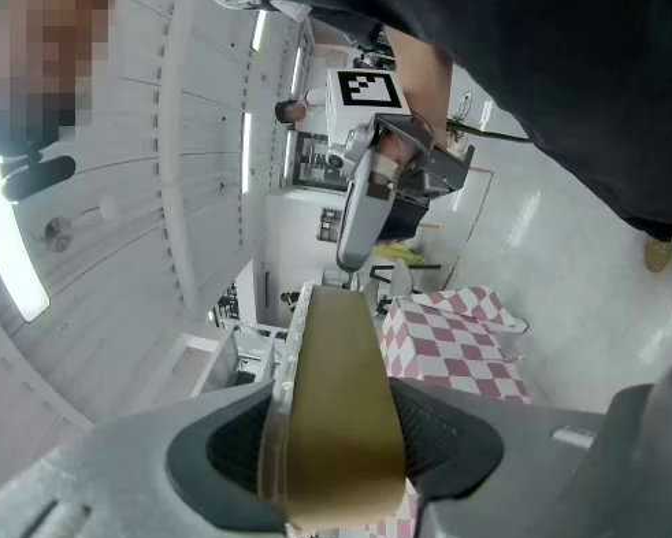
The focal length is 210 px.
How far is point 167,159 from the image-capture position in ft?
3.782

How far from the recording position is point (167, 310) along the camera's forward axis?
1.527 metres

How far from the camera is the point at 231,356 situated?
140.8 cm

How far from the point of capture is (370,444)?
0.062 m

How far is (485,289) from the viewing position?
26.29 inches

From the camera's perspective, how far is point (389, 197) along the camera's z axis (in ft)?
0.594

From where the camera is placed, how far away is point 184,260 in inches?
62.21

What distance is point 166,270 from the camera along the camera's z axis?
1476mm

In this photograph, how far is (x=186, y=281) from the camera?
5.489 feet
